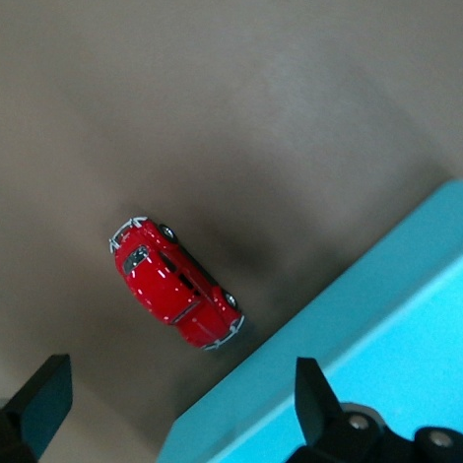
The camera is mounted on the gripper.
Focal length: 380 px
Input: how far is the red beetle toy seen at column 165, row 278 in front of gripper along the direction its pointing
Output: 94 millimeters
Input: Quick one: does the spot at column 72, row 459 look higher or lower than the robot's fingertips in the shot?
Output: Lower
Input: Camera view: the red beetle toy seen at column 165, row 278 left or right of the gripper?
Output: Left
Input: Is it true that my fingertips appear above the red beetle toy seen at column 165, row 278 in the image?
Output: No
